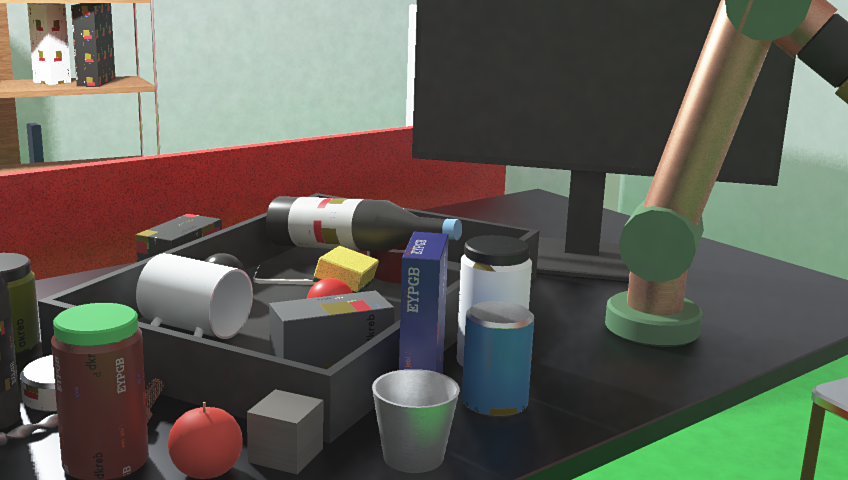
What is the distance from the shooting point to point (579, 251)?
5.223 feet

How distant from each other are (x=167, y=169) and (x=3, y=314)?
2.230ft

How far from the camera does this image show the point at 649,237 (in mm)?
1233

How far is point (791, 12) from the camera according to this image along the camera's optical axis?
3.674 ft

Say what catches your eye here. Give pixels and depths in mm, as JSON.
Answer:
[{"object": "block", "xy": [285, 431], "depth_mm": 926}, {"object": "bottle", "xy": [349, 224], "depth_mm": 1409}]

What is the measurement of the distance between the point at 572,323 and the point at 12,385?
70.5cm

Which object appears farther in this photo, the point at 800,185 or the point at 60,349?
the point at 800,185

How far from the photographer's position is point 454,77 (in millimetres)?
1542

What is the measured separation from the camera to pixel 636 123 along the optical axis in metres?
1.51

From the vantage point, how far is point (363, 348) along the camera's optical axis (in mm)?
1039

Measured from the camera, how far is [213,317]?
49.50 inches

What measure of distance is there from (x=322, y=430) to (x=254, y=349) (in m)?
0.26

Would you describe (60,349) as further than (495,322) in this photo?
No

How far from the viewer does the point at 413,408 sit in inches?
35.84

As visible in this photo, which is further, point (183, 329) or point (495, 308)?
point (183, 329)

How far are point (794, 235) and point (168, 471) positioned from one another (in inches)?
144.89

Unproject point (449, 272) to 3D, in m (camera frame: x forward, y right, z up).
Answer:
(1.506, 0.039, -0.050)

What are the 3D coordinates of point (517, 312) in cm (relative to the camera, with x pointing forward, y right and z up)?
(105.9, 10.1, -7.9)
